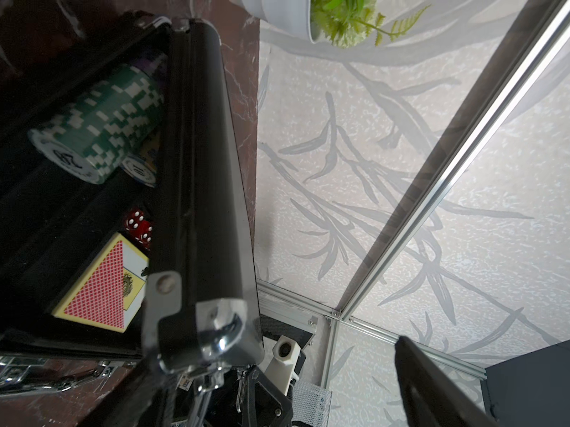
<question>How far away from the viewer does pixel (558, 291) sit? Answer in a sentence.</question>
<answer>In this image, the depth of pixel (558, 291) is roughly 54.2 centimeters.</answer>
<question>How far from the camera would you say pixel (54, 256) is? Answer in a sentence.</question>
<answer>From the lens, pixel (54, 256) is about 17.6 centimeters away.</answer>
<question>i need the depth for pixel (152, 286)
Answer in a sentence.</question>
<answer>From where the picture was taken, pixel (152, 286) is about 8.2 centimeters away.</answer>
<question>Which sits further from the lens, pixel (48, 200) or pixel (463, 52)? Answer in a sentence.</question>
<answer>Of the two, pixel (463, 52) and pixel (48, 200), the farther is pixel (463, 52).</answer>
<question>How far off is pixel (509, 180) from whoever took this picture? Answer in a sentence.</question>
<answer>The camera is separated from pixel (509, 180) by 42.6 centimeters.</answer>
